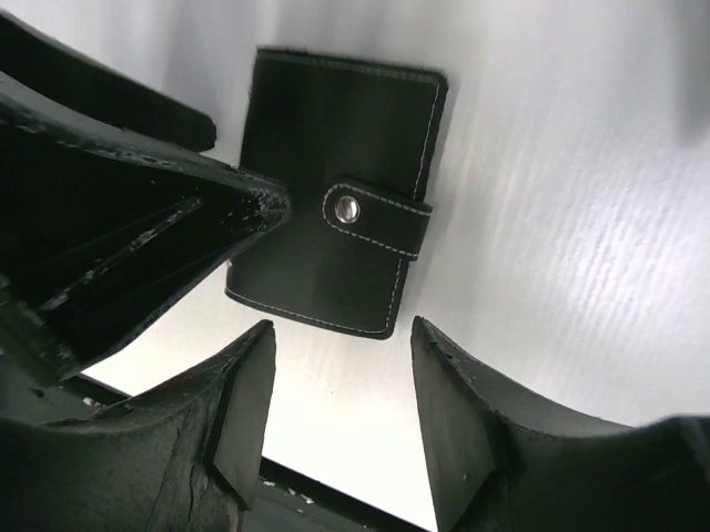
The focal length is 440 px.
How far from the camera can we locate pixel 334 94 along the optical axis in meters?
0.158

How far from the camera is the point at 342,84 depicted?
157 millimetres

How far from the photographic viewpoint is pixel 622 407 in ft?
0.551

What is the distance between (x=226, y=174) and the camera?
0.125 metres

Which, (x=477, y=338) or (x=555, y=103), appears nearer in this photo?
(x=555, y=103)

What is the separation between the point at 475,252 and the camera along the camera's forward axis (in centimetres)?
17.2

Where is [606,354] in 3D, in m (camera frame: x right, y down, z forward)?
(0.096, 0.032, 0.165)

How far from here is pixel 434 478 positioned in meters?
0.116

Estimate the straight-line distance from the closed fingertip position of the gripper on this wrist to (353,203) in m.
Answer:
0.047

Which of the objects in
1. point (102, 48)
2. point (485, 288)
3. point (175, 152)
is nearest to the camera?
point (175, 152)

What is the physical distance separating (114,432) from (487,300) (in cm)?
14.8

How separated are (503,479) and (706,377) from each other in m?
0.138

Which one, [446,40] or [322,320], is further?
[322,320]

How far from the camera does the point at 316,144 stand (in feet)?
0.541

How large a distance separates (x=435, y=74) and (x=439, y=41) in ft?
0.061

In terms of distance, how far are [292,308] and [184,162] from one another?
3.44 inches

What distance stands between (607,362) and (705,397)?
0.034 m

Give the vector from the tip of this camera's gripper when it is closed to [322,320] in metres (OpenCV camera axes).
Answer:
(-0.010, 0.001, 0.035)

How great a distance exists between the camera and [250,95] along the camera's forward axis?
0.565ft

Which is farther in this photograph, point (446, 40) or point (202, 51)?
point (202, 51)

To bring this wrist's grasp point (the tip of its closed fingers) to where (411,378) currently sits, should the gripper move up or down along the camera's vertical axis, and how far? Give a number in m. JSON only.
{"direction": "down", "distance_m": 0.028}

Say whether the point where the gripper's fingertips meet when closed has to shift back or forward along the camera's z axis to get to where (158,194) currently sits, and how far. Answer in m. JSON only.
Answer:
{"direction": "back", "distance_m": 0.036}

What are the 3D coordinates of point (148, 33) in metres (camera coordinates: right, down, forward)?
(-0.093, -0.106, 0.192)

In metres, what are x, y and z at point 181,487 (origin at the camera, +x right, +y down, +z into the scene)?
(-0.027, 0.034, 0.067)

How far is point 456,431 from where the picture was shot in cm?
9.3

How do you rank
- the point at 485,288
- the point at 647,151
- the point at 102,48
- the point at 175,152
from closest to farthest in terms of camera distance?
the point at 175,152
the point at 647,151
the point at 485,288
the point at 102,48

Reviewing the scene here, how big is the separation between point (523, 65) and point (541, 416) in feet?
0.415
